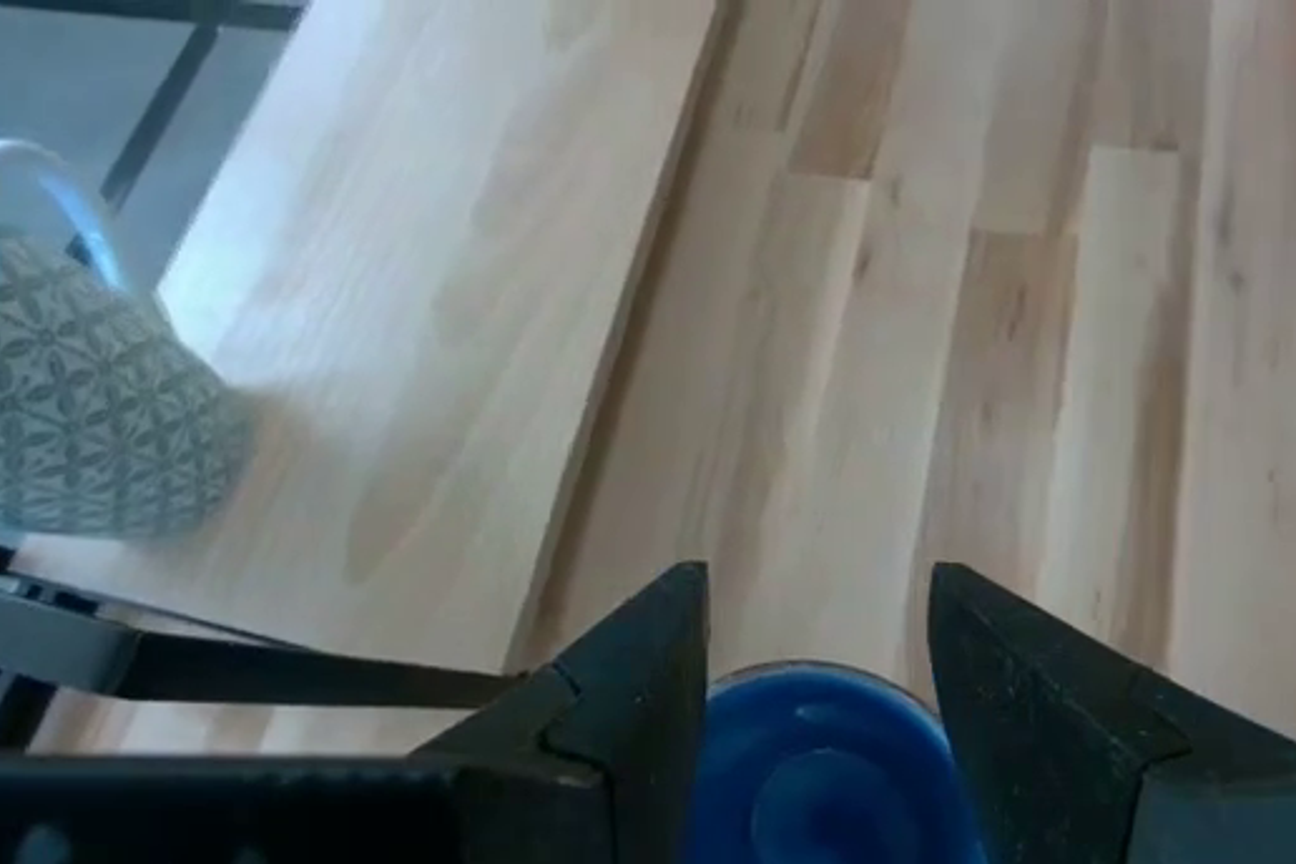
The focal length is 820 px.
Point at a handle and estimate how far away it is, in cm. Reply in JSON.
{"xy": [33, 159], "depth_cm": 24.3}
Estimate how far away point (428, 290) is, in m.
0.307
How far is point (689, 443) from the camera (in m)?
0.320
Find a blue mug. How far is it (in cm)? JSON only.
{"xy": [832, 825], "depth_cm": 25.3}
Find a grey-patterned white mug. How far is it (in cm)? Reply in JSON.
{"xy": [101, 428], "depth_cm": 23.1}
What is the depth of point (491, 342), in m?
0.295
